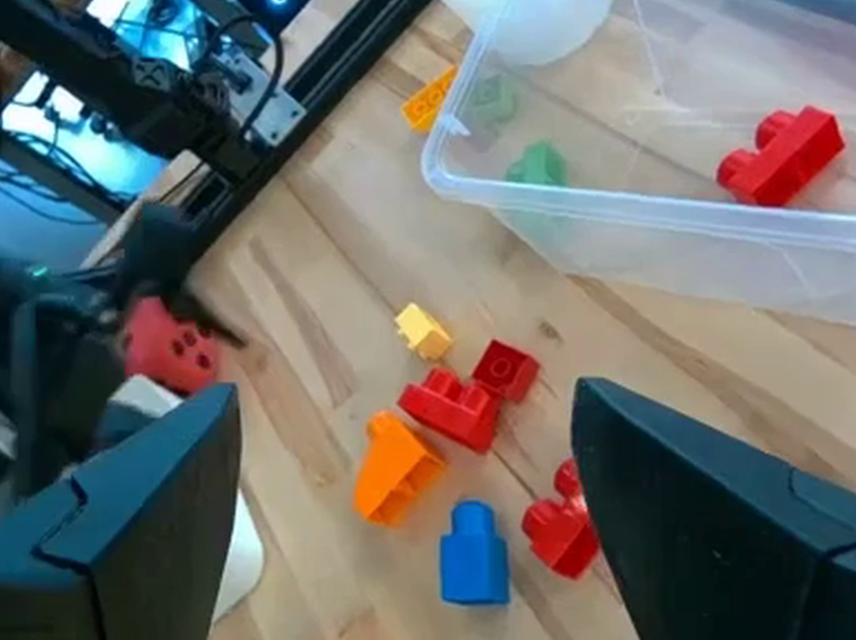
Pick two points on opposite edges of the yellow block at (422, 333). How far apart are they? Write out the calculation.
Physical span ≈ 4.4 cm
Endpoints: (401, 312), (443, 354)
Span in pixels = √((443 − 401)² + (354 − 312)²) = 59 px
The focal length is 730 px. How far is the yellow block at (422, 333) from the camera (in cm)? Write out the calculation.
Distance from the camera = focal length × physical span ÷ span in pixels = 730 × 4.4 ÷ 59 = 54.4 cm
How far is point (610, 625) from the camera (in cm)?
39.9
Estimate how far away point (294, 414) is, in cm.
60.4
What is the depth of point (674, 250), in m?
0.387
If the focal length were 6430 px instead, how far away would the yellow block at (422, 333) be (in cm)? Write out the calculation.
Distance from the camera = focal length × physical span ÷ span in pixels = 6430 × 4.4 ÷ 59 = 479.5 cm
